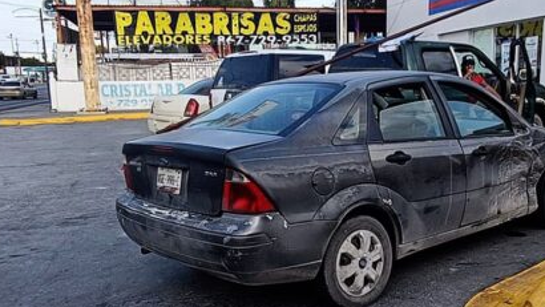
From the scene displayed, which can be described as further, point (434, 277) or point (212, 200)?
point (434, 277)

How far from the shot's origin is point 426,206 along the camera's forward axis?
416cm

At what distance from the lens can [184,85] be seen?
90.6ft

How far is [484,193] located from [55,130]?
53.9 ft

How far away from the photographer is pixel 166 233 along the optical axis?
3.87m

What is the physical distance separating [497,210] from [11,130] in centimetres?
1735

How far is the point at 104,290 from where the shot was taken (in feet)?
14.7

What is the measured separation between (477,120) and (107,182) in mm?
5873

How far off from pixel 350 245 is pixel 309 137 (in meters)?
0.74

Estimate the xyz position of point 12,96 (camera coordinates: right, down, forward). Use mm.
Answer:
(-17290, -3731, 43112)

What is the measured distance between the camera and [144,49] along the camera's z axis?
1998 inches

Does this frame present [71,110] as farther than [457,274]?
Yes

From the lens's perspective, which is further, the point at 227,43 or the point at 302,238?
the point at 227,43

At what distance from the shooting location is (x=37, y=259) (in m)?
5.33

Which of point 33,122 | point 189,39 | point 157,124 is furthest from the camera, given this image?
point 189,39

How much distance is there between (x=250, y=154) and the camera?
355cm

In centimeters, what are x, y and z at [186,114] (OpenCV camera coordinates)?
(-152, -68, 1116)

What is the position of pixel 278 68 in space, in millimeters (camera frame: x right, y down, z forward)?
(127, -1440, 10341)

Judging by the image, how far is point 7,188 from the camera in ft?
29.1

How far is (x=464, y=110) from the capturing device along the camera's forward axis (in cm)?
475

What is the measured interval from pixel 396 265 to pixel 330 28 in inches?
1249

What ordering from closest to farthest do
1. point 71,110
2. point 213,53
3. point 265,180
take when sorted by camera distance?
1. point 265,180
2. point 71,110
3. point 213,53

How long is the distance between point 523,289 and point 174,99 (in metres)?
8.97
